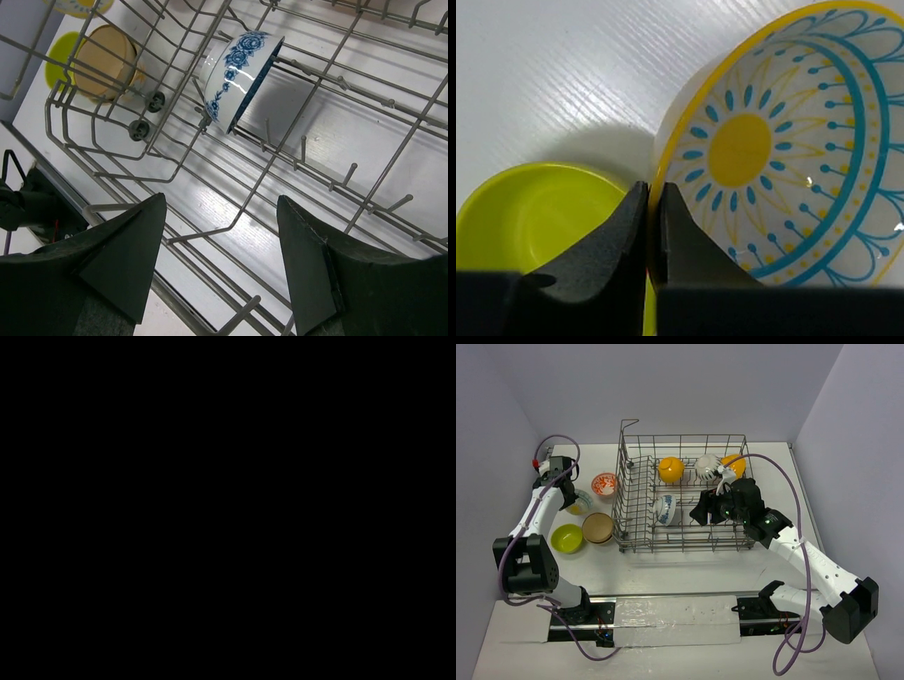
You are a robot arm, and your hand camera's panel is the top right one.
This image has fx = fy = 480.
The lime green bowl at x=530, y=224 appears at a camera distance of 27.9 centimeters.
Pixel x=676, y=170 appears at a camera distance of 17.7 centimeters.
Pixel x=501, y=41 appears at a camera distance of 26.2 centimeters.
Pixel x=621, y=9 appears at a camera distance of 25.2 centimeters.
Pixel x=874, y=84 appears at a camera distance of 18.1 centimeters.
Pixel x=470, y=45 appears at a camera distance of 26.4 centimeters.
